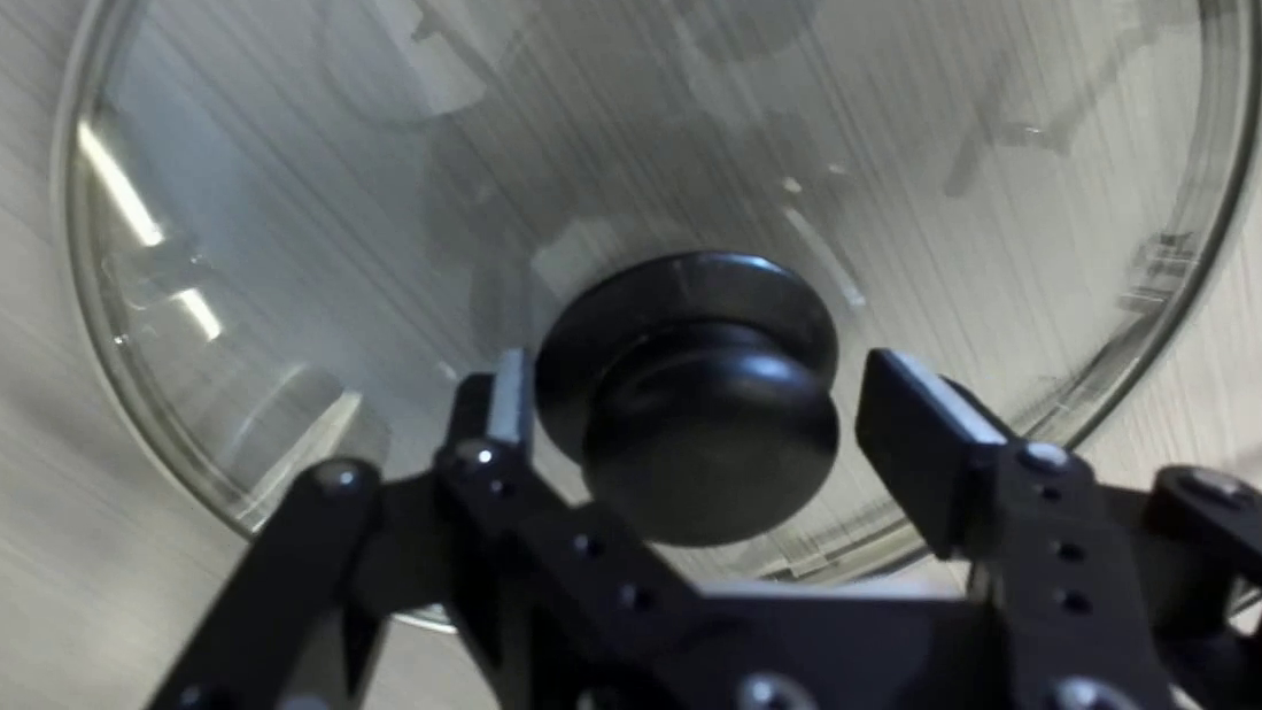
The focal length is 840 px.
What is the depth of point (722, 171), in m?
0.175
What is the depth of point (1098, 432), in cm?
22.3
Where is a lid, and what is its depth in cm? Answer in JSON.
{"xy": [442, 97], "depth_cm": 16.2}
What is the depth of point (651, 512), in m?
0.166
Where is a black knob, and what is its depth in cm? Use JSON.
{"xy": [687, 361], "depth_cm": 15.3}
